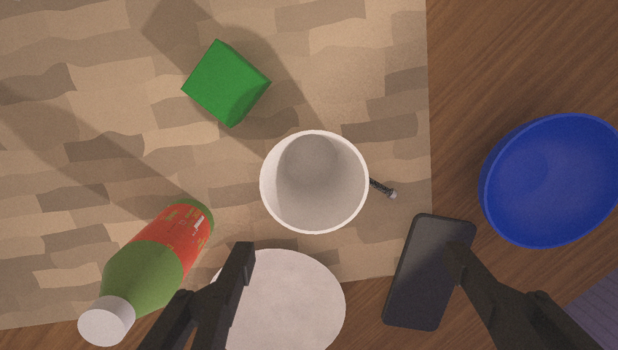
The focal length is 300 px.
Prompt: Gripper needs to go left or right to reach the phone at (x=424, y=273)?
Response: right

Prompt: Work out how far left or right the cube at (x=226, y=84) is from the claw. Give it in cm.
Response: left 9.4 centimeters

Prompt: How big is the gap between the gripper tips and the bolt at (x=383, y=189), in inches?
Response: 7.1 inches

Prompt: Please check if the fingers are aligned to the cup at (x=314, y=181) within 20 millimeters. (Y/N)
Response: N

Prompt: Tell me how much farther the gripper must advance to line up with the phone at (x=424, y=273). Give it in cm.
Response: 15.7 centimeters

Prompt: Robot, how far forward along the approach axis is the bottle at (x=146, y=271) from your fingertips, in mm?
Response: 41 millimeters

